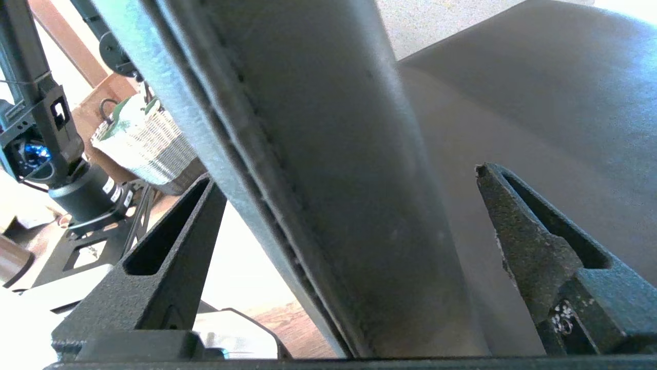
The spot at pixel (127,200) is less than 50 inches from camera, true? yes
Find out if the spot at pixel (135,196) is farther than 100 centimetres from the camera no
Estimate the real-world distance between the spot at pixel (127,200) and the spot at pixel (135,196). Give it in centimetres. 2.0
